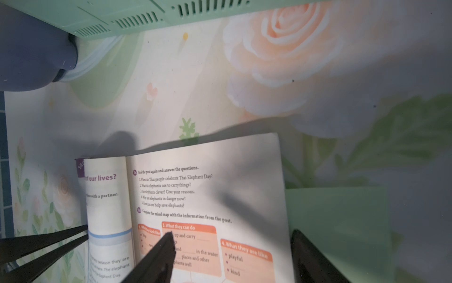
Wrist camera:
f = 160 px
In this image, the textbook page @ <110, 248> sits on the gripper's left.
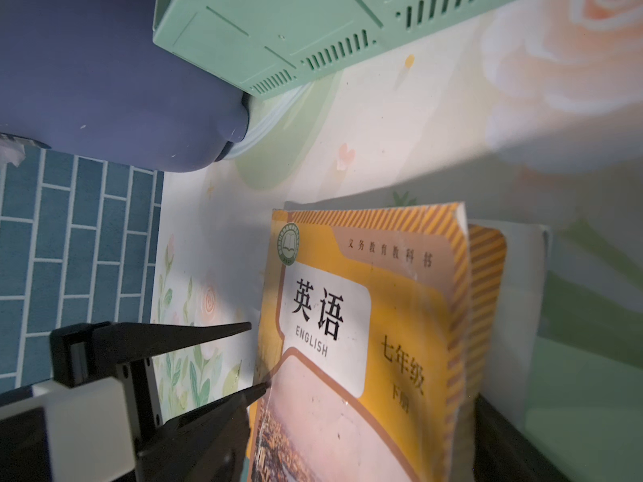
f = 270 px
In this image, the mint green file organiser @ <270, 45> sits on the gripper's left.
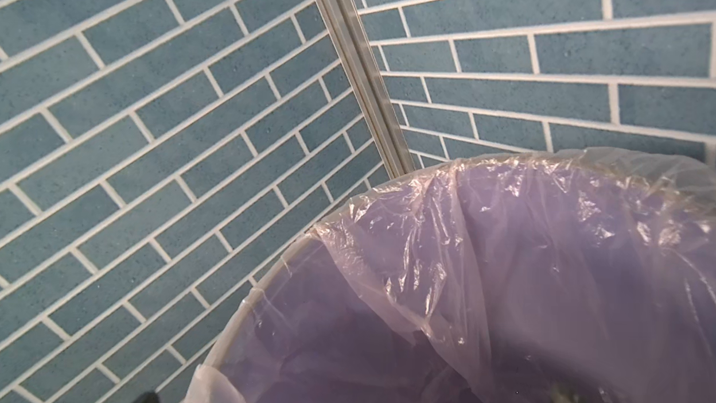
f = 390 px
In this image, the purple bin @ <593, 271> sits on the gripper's right.
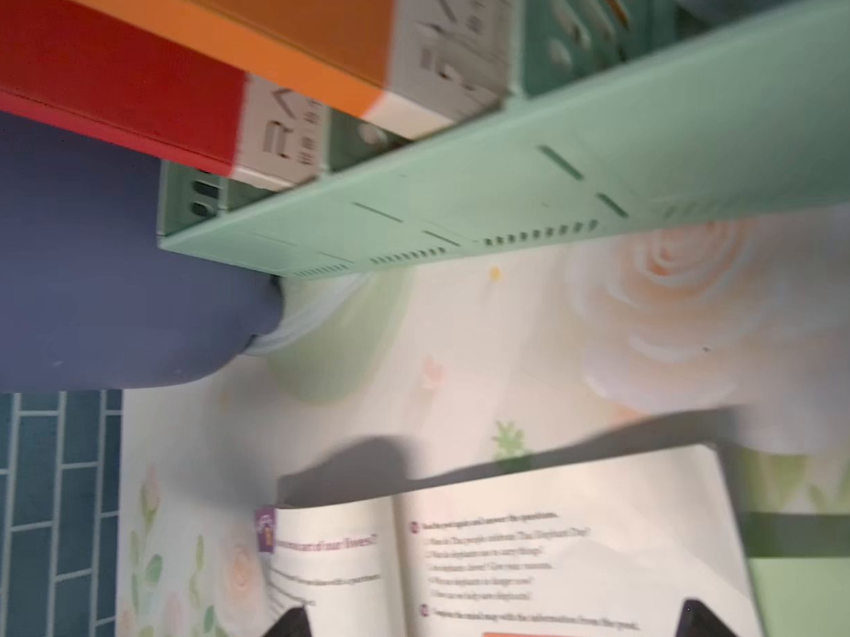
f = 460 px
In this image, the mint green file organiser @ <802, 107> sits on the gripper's right.
